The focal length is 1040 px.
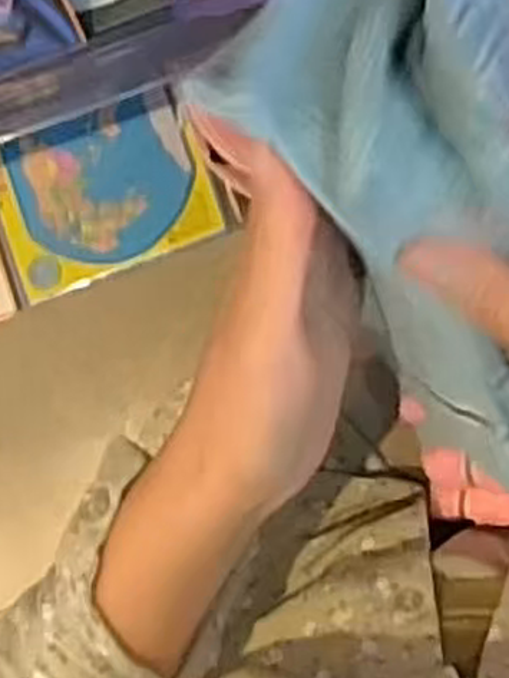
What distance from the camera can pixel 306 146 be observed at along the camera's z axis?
26.9cm

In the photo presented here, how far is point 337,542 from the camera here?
50.6 cm

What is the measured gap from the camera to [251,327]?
0.971 feet

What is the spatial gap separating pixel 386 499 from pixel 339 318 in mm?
198

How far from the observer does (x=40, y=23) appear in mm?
710

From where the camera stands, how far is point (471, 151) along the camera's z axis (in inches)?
10.54

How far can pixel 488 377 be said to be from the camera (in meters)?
0.318

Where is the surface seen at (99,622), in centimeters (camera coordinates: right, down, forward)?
(-5.3, 9.6, 34.5)

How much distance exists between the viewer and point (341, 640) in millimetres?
464

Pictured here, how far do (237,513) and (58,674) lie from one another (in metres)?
0.094

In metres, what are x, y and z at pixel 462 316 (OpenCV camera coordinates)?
(0.059, -0.006, 0.299)

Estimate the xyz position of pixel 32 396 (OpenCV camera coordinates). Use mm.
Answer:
(-274, 72, 1291)

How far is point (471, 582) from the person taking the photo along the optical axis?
46.6 centimetres

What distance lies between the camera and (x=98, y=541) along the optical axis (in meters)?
0.341

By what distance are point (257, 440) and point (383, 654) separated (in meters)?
0.184

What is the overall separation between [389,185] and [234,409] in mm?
82
